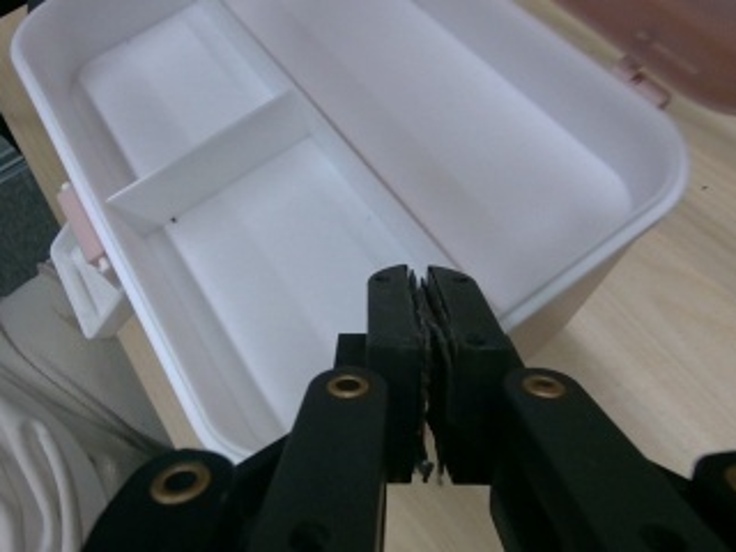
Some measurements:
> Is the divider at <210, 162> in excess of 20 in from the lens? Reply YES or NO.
NO
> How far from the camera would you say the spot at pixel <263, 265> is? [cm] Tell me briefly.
Along the camera's viewing axis, the spot at pixel <263, 265> is 17.3 cm out.
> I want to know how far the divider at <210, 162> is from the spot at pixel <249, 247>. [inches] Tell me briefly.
The estimated distance from the spot at pixel <249, 247> to the divider at <210, 162> is 1.3 in.
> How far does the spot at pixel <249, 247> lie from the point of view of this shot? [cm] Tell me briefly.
In camera coordinates, the spot at pixel <249, 247> has a depth of 17.7 cm.
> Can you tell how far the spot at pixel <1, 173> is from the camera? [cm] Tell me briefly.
Relative to the camera, the spot at pixel <1, 173> sits at a depth of 114.2 cm.
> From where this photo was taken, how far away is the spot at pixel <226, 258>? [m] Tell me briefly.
The spot at pixel <226, 258> sits 0.176 m from the camera.
